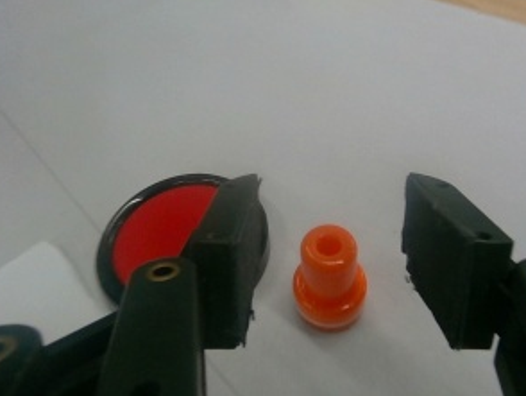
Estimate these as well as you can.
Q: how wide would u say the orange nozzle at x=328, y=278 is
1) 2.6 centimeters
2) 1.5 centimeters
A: 1
